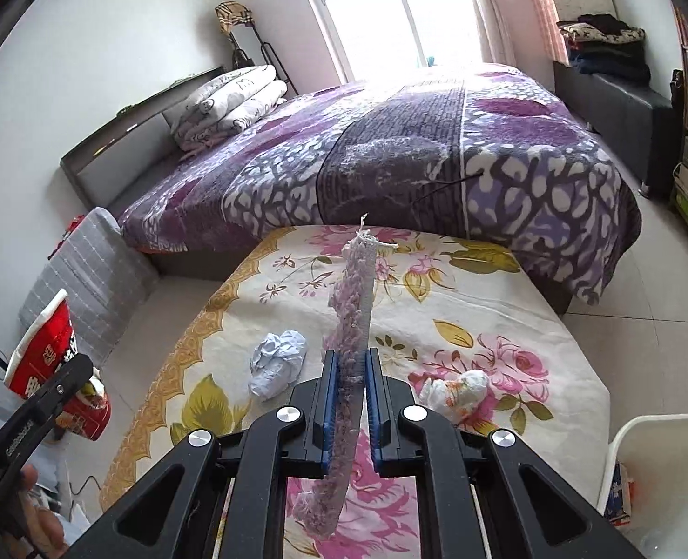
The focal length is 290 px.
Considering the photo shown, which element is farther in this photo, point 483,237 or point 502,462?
point 483,237

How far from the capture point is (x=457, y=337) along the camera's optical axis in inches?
11.24

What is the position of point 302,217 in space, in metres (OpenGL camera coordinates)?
(-0.081, 0.123, -0.552)

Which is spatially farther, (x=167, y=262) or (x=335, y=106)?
(x=167, y=262)

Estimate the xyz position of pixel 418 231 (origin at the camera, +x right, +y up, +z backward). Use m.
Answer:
(0.122, 0.079, -0.455)

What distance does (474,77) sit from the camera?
2.678ft

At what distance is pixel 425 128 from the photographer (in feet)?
1.612

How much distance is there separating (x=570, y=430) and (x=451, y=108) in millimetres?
666

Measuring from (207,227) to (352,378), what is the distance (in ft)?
2.430

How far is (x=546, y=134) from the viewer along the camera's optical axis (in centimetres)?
36.3

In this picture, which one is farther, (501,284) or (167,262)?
(167,262)

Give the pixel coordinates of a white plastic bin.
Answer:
(665,432)

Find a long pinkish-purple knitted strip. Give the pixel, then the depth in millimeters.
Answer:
(351, 306), 122 millimeters

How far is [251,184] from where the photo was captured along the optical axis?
1.996ft

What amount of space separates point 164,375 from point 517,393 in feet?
1.647

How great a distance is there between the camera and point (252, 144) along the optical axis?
0.942 m

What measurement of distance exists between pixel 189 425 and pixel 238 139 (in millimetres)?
1322

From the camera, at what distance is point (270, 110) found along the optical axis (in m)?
1.604

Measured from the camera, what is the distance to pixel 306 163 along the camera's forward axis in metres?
0.548
